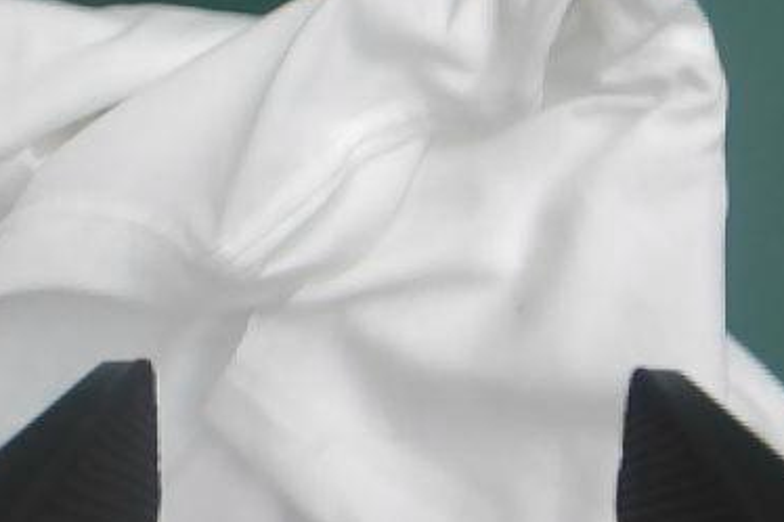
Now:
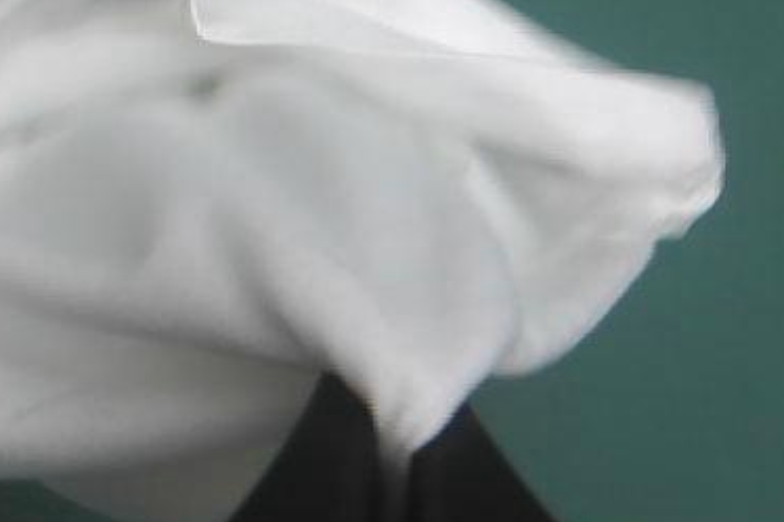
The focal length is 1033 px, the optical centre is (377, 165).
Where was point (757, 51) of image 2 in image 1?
out of view
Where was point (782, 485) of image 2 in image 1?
out of view
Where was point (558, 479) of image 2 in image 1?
out of view
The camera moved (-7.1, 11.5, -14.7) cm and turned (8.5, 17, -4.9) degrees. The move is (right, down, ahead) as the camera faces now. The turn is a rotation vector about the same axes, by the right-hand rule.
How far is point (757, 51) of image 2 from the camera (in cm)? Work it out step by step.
Match in image 1: out of view, so can't triangulate
Depth ≈ 45.0 cm
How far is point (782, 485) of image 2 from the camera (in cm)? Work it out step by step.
Match in image 1: out of view, so can't triangulate
Depth ≈ 40.8 cm
